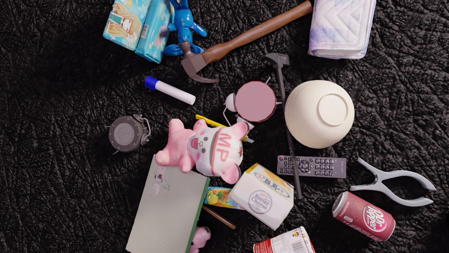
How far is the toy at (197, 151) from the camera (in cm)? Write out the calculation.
Opposite edges: (155, 154), (240, 172)
Physical size ≈ 19.3 cm
Size in the image = sqrt((240 - 155)^2 + (172 - 154)^2) = 87 px
Focal length ≈ 320 px
Depth = focal length * physical size / size in the image = 320 * 19.3 / 87 = 71.0 cm
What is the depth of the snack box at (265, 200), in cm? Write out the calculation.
Opposite edges: (240, 177), (289, 212)
Physical size ≈ 12.1 cm
Size in the image = sqrt((289 - 240)^2 + (212 - 177)^2) = 60 px
Depth = focal length * physical size / size in the image = 320 * 12.1 / 60 = 64.5 cm
